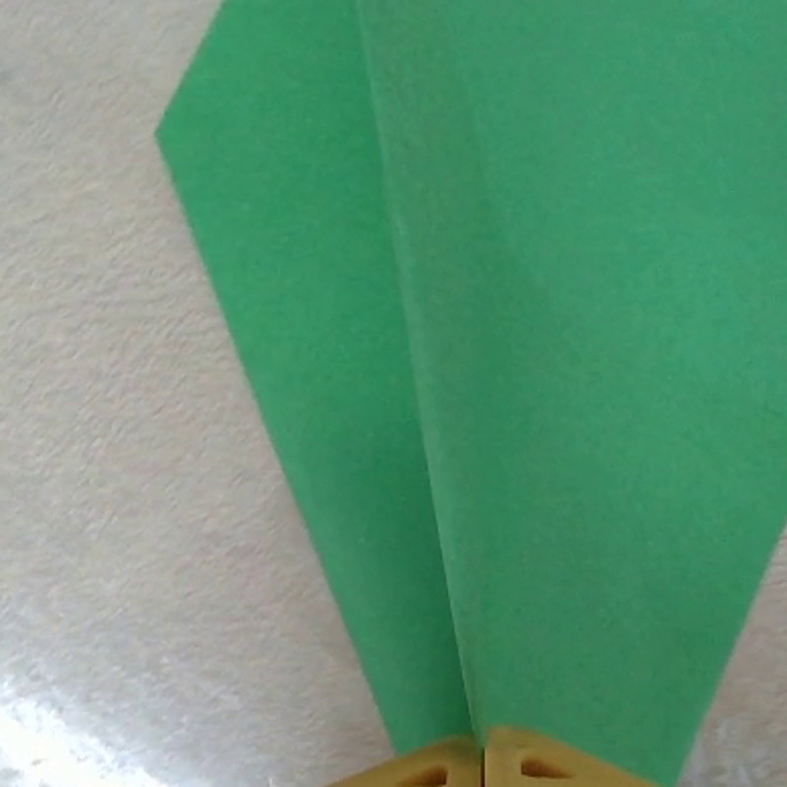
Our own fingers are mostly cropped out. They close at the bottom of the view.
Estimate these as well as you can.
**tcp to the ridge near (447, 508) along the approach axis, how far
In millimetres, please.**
25 millimetres

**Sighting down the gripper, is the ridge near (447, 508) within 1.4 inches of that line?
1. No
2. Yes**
2.

